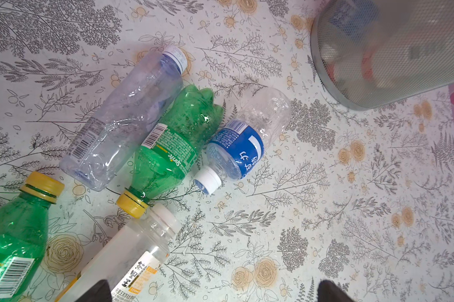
Question: which is further from the gripper's fingertips, the blue-labelled bottle located at x=242, y=145 or the orange-labelled bottle located at x=131, y=263? give the object's name.
Answer: the blue-labelled bottle

Question: If the green bottle located at x=175, y=142 marks the destination, how far should the orange-labelled bottle located at x=131, y=263 travel left/right, up/down and forward/back as the camera sees it? I need it in millimetres. Roughly is fine.
Answer: 37 millimeters to the right, then 112 millimeters up, then 23 millimeters forward

